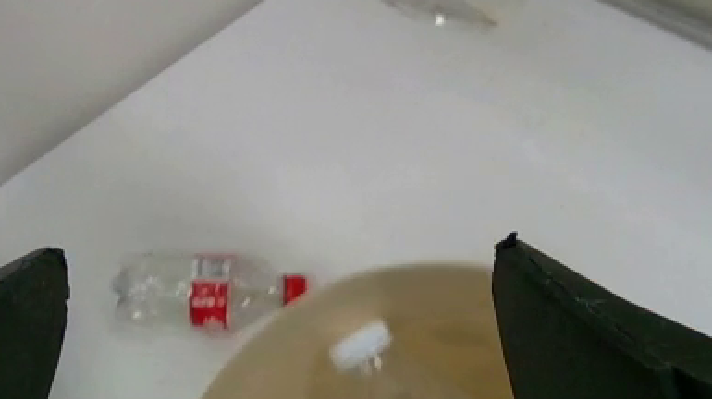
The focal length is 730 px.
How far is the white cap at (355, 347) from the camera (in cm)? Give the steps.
Physical span ≈ 3.2 cm
Opposite edges: (331, 360), (389, 331)
Apparent span = sqrt((389 - 331)^2 + (360 - 331)^2) = 65 px
Distance from the camera = focal length * physical span / apparent span = 730 * 3.2 / 65 = 35.9 cm
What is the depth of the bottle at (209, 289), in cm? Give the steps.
Physical span ≈ 5.9 cm
Opposite edges: (208, 327), (210, 253)
Apparent span = sqrt((210 - 208)^2 + (327 - 253)^2) = 74 px
Distance from the camera = focal length * physical span / apparent span = 730 * 5.9 / 74 = 58.2 cm
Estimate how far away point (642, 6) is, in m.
0.754
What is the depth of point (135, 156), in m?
0.775
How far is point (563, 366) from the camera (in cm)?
10.7
